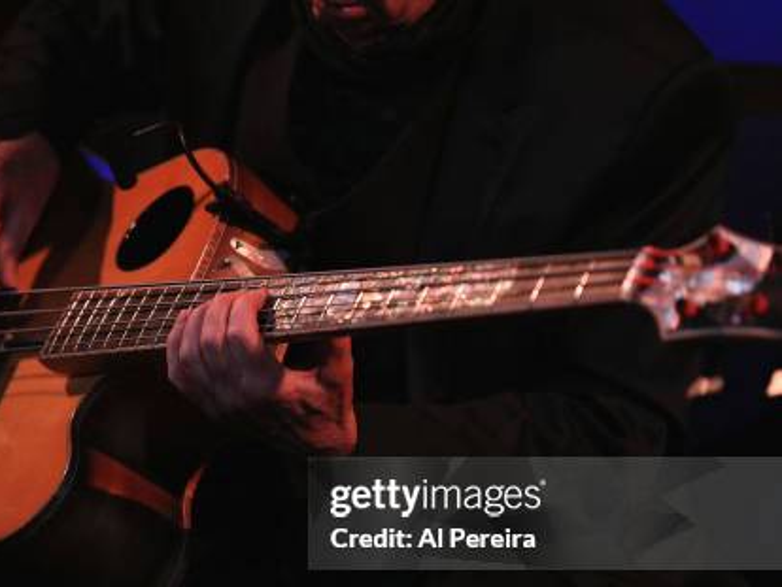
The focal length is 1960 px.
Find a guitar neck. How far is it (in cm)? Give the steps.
Position in the image: (342, 302)
Edge pixels: (53, 331), (626, 274)
Size in the image = sqrt((626 - 53)^2 + (331 - 274)^2) = 576 px
Physical size: about 57.0 cm
Distance = focal length * physical size / size in the image = 1960 * 57.0 / 576 = 194.0 cm
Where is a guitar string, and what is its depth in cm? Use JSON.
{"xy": [38, 344], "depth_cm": 226.0}
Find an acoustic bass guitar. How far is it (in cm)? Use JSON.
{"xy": [70, 385], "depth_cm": 219.2}
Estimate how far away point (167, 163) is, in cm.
232.9
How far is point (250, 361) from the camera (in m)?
1.989
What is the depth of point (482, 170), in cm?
219.0
